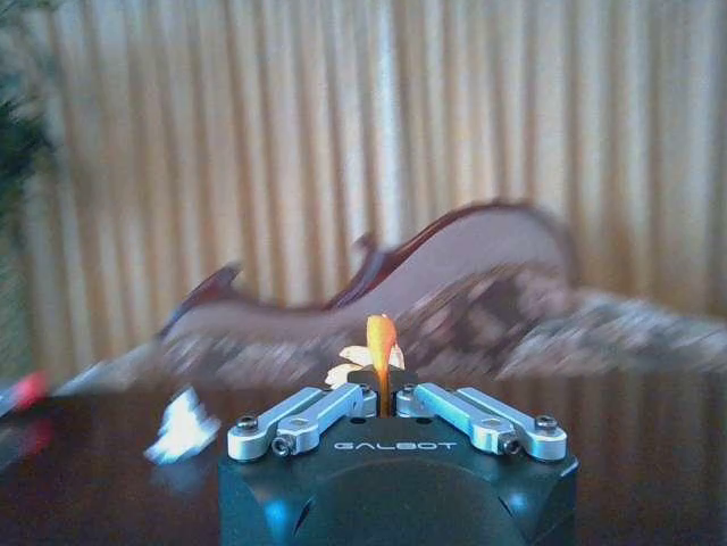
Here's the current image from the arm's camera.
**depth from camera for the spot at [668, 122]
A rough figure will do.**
2.2 m.

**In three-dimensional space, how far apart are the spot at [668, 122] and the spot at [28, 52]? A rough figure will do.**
3.1 m.

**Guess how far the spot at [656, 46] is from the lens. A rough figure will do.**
2.1 m.

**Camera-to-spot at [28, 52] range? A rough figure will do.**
2.1 m.

